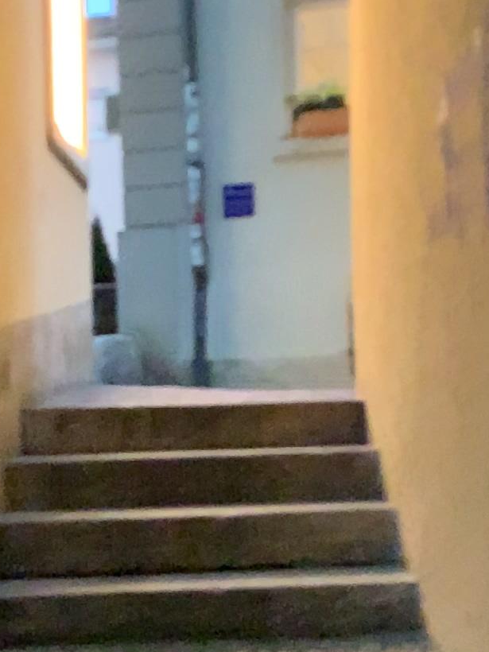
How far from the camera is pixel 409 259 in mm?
3224

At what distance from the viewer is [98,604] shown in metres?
3.52

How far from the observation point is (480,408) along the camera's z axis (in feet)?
8.26

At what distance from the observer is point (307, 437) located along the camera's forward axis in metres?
4.39

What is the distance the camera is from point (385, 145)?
3508 millimetres

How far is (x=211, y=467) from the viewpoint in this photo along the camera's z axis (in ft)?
14.1

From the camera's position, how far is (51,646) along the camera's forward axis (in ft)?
11.2
